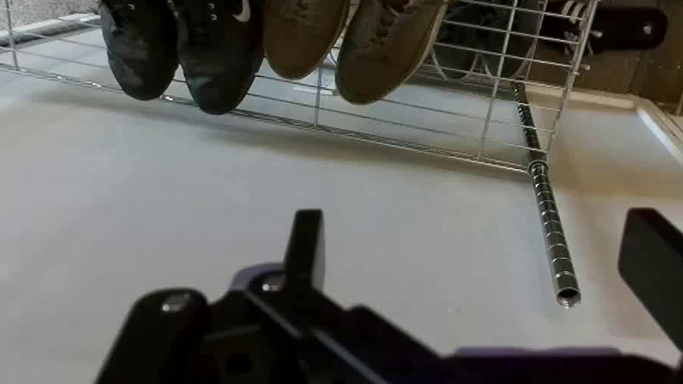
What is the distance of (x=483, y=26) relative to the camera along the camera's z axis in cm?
95.1

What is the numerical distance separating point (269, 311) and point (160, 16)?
652 millimetres

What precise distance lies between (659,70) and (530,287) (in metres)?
0.926

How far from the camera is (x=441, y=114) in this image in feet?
3.273

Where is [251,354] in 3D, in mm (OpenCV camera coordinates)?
(-18, 33, 116)

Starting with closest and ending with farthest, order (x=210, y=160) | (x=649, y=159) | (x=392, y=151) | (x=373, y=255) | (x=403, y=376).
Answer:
(x=403, y=376)
(x=373, y=255)
(x=210, y=160)
(x=392, y=151)
(x=649, y=159)

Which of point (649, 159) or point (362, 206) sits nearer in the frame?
point (362, 206)

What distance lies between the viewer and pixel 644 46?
1178mm

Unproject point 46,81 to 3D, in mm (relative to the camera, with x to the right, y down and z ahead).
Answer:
(-491, -186, 953)

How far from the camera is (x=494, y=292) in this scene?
55.7cm

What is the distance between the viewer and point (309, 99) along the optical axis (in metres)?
0.978

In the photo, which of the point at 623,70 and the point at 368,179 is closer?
the point at 368,179

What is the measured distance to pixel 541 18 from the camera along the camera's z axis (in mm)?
1061

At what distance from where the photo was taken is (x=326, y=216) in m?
0.656

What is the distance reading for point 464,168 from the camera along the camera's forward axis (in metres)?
0.809

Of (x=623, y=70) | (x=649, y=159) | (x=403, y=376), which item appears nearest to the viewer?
(x=403, y=376)

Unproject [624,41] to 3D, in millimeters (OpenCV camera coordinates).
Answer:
(621, -330, 1175)

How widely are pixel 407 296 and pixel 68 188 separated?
1.347 ft

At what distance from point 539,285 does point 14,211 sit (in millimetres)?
559

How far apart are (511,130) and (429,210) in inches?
13.47

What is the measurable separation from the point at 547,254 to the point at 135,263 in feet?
1.370

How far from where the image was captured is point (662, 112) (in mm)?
1228

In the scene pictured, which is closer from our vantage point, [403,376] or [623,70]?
[403,376]
